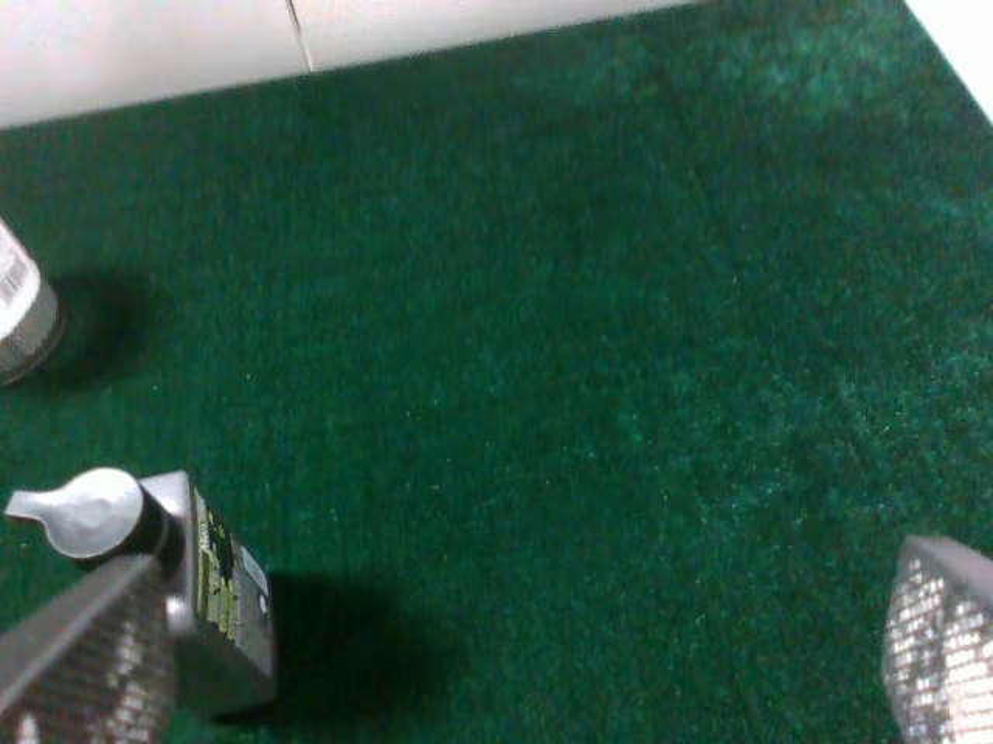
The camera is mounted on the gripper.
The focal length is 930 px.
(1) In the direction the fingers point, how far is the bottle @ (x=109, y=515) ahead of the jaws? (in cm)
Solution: About 16.2 cm
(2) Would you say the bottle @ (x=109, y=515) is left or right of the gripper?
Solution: Left
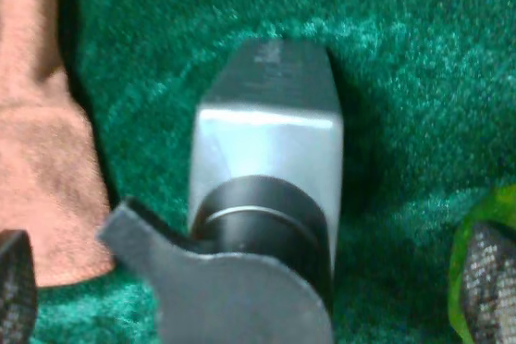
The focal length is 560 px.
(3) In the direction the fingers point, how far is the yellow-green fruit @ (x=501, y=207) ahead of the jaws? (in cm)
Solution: About 6.6 cm
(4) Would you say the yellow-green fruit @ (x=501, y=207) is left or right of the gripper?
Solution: Right
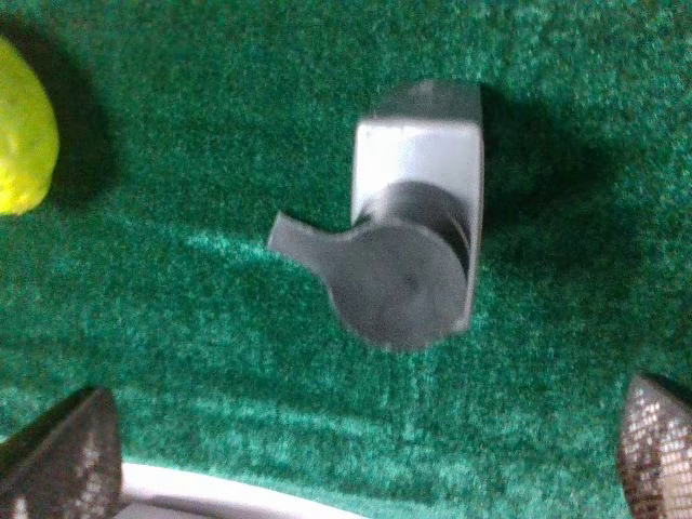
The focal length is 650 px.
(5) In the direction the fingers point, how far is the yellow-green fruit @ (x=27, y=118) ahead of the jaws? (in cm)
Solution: About 17.0 cm
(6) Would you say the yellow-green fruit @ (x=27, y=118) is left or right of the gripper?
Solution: Left
